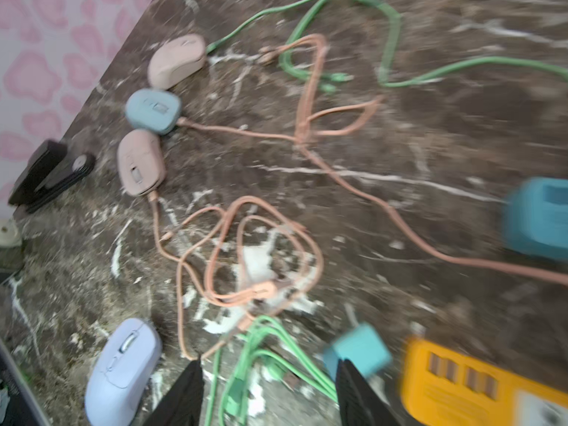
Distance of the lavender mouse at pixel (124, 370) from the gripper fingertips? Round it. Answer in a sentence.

From the fingertips, the distance to the lavender mouse at pixel (124, 370) comes to 0.24 m.

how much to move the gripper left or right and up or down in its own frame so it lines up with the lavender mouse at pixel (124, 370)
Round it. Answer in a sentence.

To center the lavender mouse at pixel (124, 370) on the tool axis, the gripper moves 0.15 m left and 0.17 m down.

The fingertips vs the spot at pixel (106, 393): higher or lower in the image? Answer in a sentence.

In the image, the fingertips appear higher than the spot at pixel (106, 393).

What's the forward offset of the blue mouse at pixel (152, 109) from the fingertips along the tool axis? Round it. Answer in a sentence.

The forward offset of the blue mouse at pixel (152, 109) from the gripper's fingertips along the gripper's pointing direction is 0.33 m.

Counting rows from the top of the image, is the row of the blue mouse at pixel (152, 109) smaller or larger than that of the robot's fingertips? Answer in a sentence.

The row number is smaller for the blue mouse at pixel (152, 109).

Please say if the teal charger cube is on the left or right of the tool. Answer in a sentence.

Horizontally, the teal charger cube is offset from the gripper to the right.

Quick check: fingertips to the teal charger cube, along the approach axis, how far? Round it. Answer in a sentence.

Along the tool axis, the teal charger cube sits beyond the tool tip by 0.06 m.

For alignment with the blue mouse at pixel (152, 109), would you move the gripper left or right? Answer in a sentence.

The side of the gripper that the blue mouse at pixel (152, 109) is on is the left.

